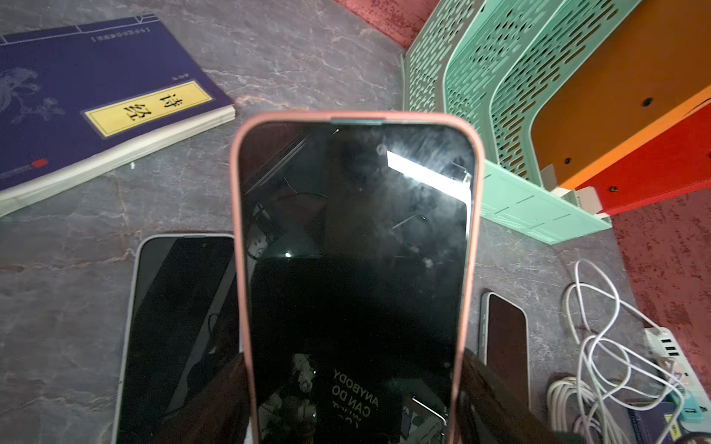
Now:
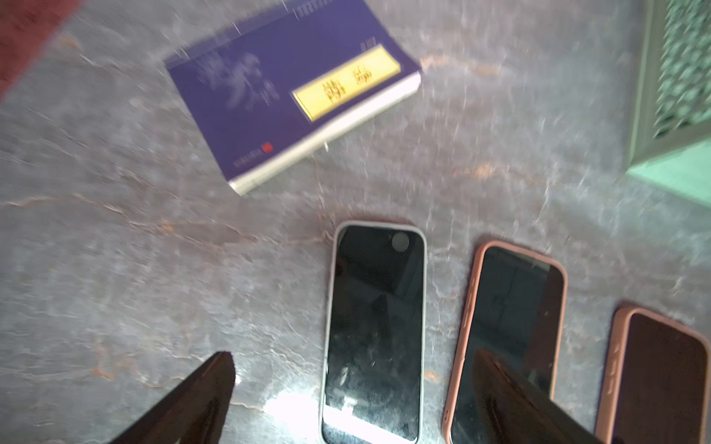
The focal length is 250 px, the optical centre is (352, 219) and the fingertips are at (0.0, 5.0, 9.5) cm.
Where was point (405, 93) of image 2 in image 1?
[221, 119]
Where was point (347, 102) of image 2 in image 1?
[152, 122]
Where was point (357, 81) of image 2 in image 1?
[165, 106]
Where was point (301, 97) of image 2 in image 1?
[95, 115]
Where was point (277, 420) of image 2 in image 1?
out of view
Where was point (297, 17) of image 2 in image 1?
[94, 40]
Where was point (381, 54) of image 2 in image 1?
[194, 87]
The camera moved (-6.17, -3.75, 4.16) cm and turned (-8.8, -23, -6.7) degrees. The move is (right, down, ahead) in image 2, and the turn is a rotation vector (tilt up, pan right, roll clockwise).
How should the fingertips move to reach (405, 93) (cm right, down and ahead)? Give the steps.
Match in image 1: (221, 119)
Lens distortion: small
Without the rotation = (221, 119) rotated by (8.8, 23, 6.7) degrees = (340, 76)
Parallax in x = 340 - 405 = -65 px
Pixels from centre = 340 - 352 = -12 px
Depth = (focal length × move right - pixels from centre × move ahead) / parallax = (250 × (-6.17) - (-12) × 4.16) / (-65) = (-1542.5 - (-49.92)) / (-65) = -1492.58 / (-65) = 23.0 cm
Right of the camera ≈ 4.8 cm
Down from the camera ≈ -10.9 cm
From the fingertips = (right, down, depth) - fingertips = (4.8, -10.9, 23.0) - (0.0, 5.0, 9.5) = (4.8, -15.9, 13.5) cm
Is that point where the fingertips would close? no
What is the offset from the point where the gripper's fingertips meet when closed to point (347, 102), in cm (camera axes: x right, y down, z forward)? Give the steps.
Match in image 1: (152, 122)
Lens distortion: small
Without the rotation = (152, 122) rotated by (8.8, 23, 6.7) degrees = (286, 84)
Parallax in x = 286 - 347 = -61 px
Pixels from centre = 286 - 352 = -66 px
Depth = (focal length × move right - pixels from centre × move ahead) / parallax = (250 × (-6.17) - (-66) × 4.16) / (-61) = (-1542.5 - (-274.56)) / (-61) = -1267.94 / (-61) = 20.8 cm
Right of the camera ≈ -0.4 cm
Down from the camera ≈ -9.1 cm
From the fingertips = (right, down, depth) - fingertips = (-0.4, -9.1, 20.8) - (0.0, 5.0, 9.5) = (-0.4, -14.1, 11.3) cm
Is that point where the fingertips would close? no
